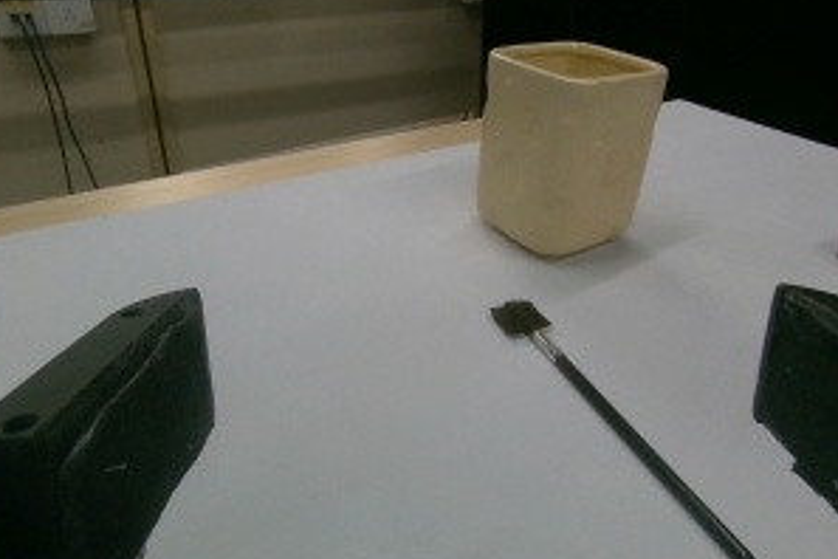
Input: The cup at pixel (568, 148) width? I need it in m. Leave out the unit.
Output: 0.099
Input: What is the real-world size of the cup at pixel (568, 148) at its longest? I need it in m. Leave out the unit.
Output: 0.140
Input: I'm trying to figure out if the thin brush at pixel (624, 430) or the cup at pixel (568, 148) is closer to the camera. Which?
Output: thin brush
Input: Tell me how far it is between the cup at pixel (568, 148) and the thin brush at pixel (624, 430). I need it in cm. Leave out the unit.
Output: 15.2
